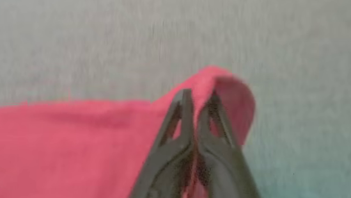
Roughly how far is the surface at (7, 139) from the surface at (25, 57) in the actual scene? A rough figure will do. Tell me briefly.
Best guess: 7 cm.

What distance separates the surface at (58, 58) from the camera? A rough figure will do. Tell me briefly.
About 20 cm from the camera.

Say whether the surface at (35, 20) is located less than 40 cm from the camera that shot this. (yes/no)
Yes

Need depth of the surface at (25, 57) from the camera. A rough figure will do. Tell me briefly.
21 cm or so.

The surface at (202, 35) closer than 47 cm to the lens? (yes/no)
Yes

